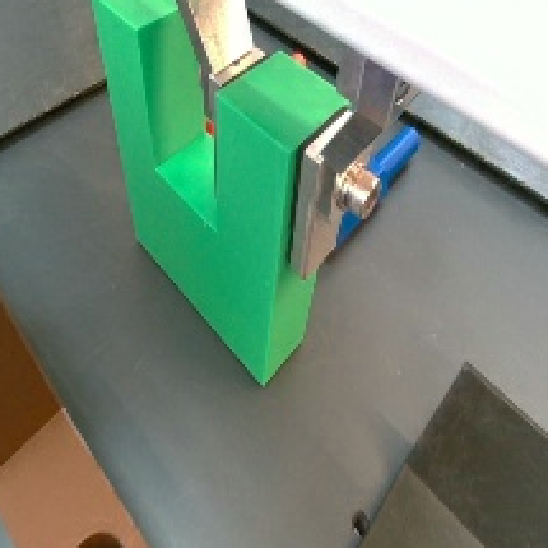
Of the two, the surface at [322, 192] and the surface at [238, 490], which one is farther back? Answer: The surface at [238, 490].
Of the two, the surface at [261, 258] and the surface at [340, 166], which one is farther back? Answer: The surface at [261, 258].
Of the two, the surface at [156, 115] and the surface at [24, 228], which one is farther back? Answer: The surface at [24, 228].
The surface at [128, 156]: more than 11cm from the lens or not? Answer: Yes.
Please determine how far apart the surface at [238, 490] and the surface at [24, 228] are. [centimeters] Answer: 16.6cm.
